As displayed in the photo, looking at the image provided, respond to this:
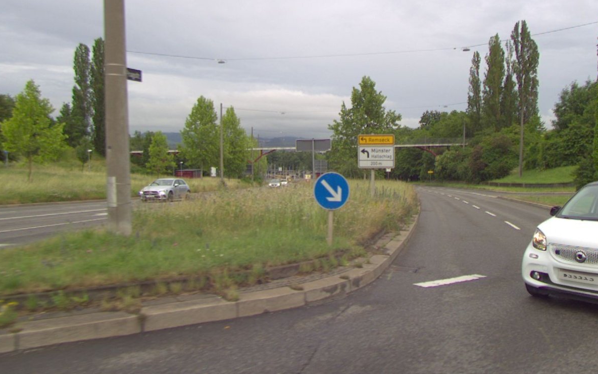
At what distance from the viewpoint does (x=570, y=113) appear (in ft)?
185

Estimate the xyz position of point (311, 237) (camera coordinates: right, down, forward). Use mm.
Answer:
(226, 839, 8642)

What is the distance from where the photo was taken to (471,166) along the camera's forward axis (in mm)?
73215

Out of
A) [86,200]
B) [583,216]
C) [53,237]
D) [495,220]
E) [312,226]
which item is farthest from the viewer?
[86,200]

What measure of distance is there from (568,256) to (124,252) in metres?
5.53

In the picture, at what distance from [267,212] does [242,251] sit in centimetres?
374

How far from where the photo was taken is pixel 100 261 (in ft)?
18.7

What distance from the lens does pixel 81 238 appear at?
7795 millimetres

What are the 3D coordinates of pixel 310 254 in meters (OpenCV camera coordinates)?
(0.17, 0.91, 6.97)

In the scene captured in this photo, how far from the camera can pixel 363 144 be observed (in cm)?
1714

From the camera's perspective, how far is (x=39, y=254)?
263 inches

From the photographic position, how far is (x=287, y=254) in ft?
22.3

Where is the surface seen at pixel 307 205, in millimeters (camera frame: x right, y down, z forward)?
(170, 366, 10183)

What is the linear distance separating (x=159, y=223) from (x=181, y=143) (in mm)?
59270

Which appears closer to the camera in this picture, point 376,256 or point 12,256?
point 12,256

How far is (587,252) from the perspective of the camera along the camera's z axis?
5.62 metres

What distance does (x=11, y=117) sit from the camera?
34084mm

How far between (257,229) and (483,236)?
6675 millimetres

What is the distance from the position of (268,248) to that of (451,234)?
7510 mm

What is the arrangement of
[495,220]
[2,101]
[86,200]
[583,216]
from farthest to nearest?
[2,101], [86,200], [495,220], [583,216]

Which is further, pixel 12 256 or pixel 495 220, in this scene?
pixel 495 220

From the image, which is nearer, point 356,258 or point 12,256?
point 12,256

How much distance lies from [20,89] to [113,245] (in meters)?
31.5
